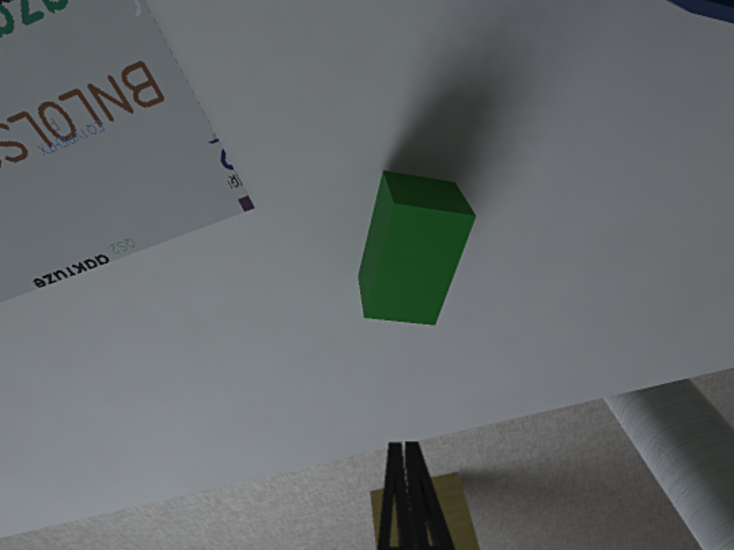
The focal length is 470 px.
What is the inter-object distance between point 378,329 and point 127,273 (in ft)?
0.381

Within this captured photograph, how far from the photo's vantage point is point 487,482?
61.93 inches

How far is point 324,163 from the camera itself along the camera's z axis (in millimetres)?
183

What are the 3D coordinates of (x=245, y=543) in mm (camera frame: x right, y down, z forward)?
(-436, 967, 1652)

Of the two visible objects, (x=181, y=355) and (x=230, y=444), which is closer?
(x=181, y=355)

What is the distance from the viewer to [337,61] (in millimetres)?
164

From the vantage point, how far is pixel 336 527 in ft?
5.398

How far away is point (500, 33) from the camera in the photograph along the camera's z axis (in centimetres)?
16.5

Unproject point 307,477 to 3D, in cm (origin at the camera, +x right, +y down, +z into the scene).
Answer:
(-18.6, 63.9, 146.4)

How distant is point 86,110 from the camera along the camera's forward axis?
16.4 cm

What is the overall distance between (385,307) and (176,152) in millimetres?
97

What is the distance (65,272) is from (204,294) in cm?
5.7

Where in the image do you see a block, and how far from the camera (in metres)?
(412, 247), 0.173 metres

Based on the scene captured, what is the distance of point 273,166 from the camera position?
0.597ft

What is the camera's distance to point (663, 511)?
1.792 m

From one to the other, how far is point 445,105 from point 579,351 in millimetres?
154
